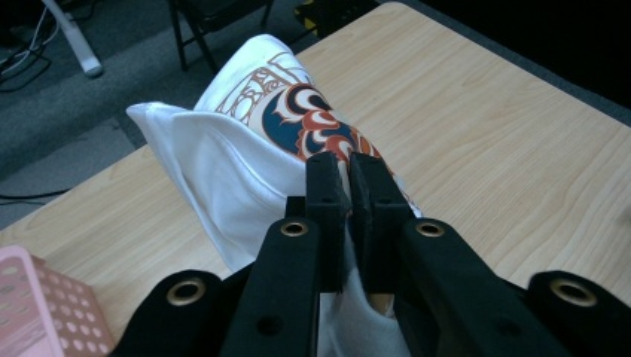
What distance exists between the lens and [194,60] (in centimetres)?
137.7

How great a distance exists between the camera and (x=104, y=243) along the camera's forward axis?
0.323 meters

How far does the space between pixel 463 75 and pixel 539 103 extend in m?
0.093

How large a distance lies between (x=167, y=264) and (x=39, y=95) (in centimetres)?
148.6

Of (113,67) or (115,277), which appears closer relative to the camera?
(115,277)

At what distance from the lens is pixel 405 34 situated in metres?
0.455

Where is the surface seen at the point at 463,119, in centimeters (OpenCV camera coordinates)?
(17.5, -6.8, 37.5)

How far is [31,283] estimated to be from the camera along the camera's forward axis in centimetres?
22.2

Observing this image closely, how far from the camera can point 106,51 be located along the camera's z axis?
57.00 inches

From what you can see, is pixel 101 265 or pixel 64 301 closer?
pixel 64 301

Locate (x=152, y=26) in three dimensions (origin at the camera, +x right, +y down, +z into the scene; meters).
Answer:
(-0.767, -0.723, 1.521)

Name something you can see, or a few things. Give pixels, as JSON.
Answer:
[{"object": "white printed cloth", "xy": [246, 159]}]

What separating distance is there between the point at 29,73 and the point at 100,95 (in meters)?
0.408

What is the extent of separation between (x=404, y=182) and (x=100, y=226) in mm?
319

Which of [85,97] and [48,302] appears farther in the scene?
[85,97]

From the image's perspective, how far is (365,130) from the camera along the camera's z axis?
1.232 feet

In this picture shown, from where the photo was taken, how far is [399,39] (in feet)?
1.481

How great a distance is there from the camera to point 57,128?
1229 mm
